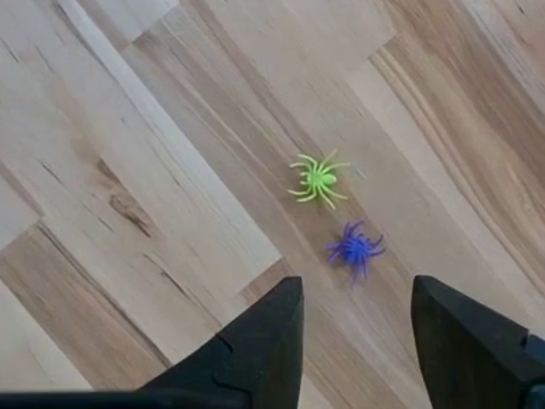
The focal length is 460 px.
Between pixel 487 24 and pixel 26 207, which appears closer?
pixel 487 24

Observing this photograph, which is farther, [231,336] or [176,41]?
[176,41]

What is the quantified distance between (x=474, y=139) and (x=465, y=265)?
7.1 centimetres

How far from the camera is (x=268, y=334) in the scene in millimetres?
74

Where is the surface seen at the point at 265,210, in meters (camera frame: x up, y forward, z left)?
(-0.003, 0.260, 0.003)

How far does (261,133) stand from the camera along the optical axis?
0.850 feet

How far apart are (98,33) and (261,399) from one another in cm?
25.5

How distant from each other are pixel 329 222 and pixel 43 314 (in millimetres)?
170

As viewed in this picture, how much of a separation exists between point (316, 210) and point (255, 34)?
0.103 m

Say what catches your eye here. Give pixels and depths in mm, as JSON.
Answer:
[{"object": "green spider", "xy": [319, 181], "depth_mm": 256}, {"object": "purple spider", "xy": [354, 249], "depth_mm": 254}]

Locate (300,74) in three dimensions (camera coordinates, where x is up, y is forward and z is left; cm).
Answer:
(7.2, 25.6, -1.6)

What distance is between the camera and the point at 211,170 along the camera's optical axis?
0.262 m

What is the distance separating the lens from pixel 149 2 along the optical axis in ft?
0.863

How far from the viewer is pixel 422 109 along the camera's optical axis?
0.251m

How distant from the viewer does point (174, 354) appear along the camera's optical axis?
0.266 metres

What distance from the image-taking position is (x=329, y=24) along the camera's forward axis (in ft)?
0.835

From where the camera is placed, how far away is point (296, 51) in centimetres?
25.6
